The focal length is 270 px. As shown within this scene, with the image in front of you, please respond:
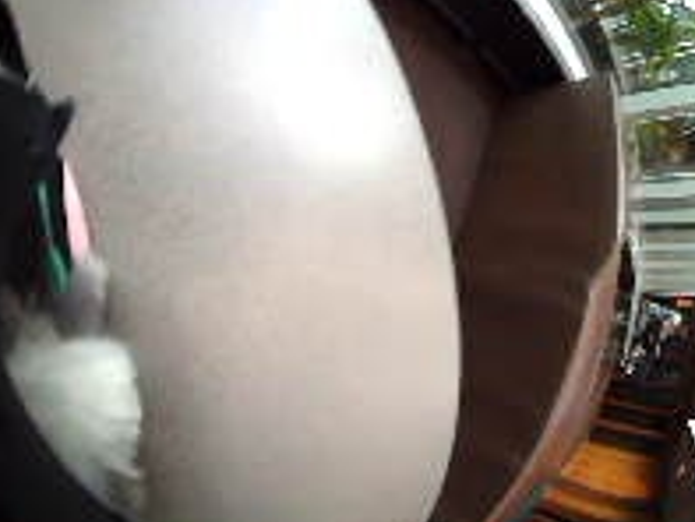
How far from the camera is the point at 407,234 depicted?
0.321 ft

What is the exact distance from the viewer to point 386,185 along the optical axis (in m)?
0.090

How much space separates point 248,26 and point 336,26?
3.0 centimetres

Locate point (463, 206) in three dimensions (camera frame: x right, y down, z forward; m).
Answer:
(0.365, -0.161, 0.776)

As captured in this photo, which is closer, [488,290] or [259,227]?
[259,227]

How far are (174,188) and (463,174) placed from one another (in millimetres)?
843

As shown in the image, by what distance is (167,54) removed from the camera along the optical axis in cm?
5.2

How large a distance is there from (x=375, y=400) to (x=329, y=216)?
74mm

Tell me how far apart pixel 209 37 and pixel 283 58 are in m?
0.024

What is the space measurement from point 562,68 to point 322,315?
1.092 meters

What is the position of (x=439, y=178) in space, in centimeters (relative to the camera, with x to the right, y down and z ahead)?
(26.6, -23.3, 71.6)

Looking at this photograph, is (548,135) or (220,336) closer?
(220,336)

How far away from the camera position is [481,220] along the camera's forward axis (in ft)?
2.424

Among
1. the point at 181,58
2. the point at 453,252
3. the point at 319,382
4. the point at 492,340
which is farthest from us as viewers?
the point at 453,252

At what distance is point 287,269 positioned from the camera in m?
0.078

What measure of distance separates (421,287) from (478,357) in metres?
0.629

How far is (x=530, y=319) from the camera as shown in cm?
53.3

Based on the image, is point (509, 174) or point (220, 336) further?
point (509, 174)

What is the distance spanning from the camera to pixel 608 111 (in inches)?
17.39

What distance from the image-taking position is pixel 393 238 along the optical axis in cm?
9.5

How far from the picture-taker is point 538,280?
1.788 feet

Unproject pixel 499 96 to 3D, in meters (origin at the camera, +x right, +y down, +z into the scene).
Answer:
(0.594, -0.614, 0.797)

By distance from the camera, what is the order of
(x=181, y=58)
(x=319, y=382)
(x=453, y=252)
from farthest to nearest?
(x=453, y=252)
(x=319, y=382)
(x=181, y=58)
